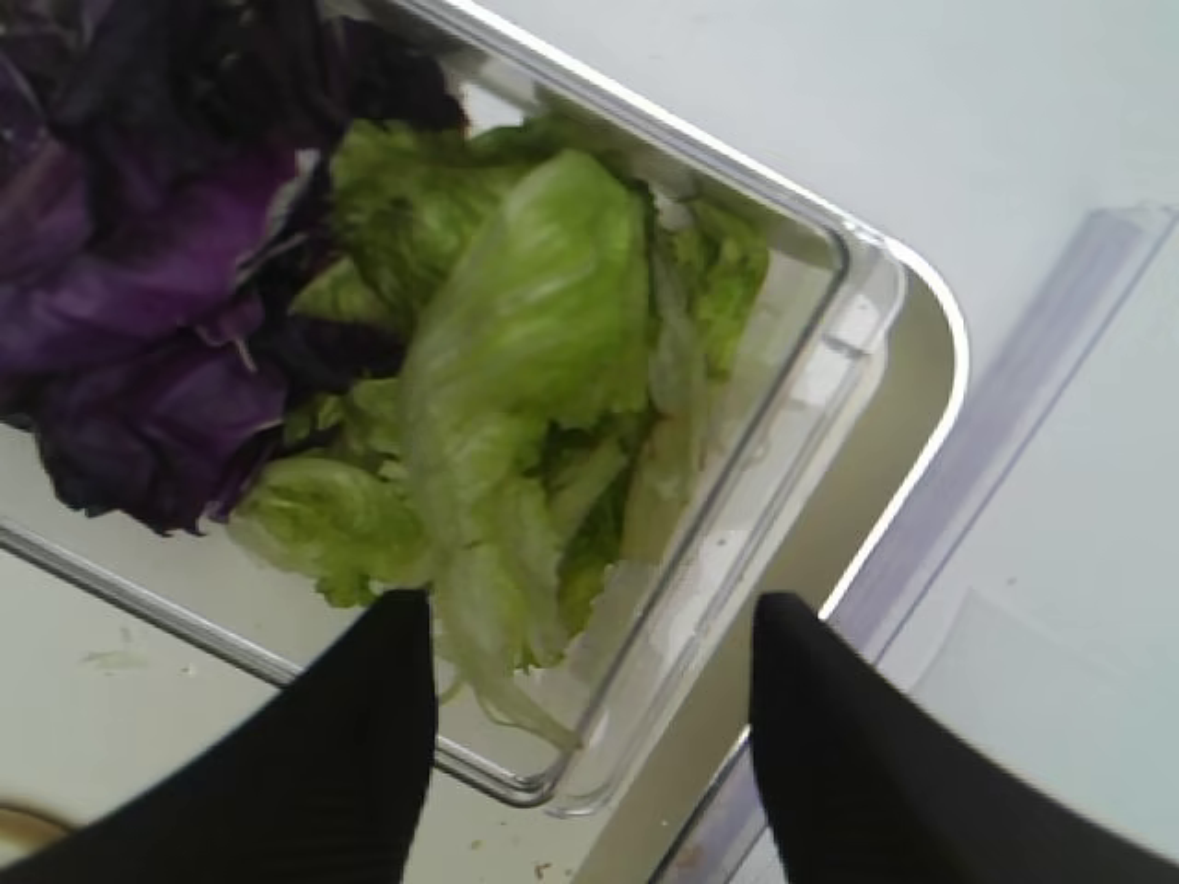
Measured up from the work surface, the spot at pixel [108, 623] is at 0.0 cm.
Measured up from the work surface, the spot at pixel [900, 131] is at 0.0 cm.
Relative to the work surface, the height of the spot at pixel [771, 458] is 5.2 cm.
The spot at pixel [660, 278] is 2.3 cm above the work surface.
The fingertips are 10.8 cm off the work surface.
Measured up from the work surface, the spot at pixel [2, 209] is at 3.1 cm.
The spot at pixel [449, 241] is 2.9 cm above the work surface.
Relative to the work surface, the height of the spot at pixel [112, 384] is 2.8 cm.
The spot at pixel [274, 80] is 2.1 cm above the work surface.
